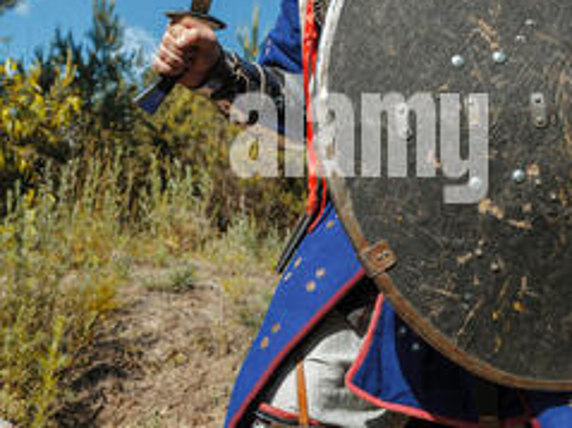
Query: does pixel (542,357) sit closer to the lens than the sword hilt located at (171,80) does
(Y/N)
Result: Y
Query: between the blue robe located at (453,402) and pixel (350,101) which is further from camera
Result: The blue robe located at (453,402) is the more distant one.
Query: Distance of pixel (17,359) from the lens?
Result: I'd say 175.6 cm.
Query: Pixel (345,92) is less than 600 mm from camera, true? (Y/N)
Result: N
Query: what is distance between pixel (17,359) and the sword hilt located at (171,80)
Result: Somewhere around 80.0 cm.
